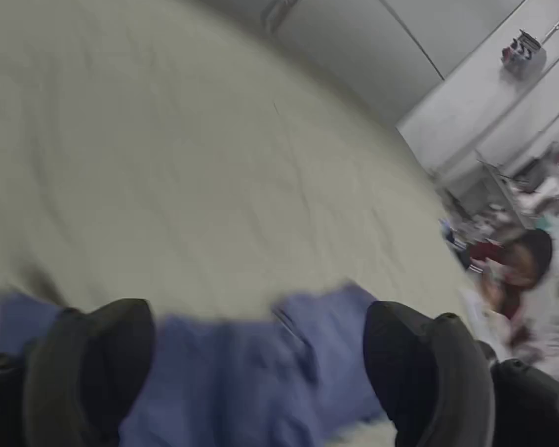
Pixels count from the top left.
| farther from viewpoint pixel column 397, row 205 vs pixel column 70, row 63 | pixel column 397, row 205 |
| farther from viewpoint pixel column 341, row 158 vs pixel column 102, row 280 | pixel column 341, row 158 |
| farther from viewpoint pixel column 330, row 1 vs pixel column 434, row 126 | pixel column 434, row 126 |
| pixel column 149, row 124 depth estimate (m) | 0.256 |
| real distance pixel column 341, row 158 to pixel column 149, row 124 (m) | 0.403 |
| real distance pixel column 102, row 280 to pixel column 434, row 126 (m) | 2.734 |
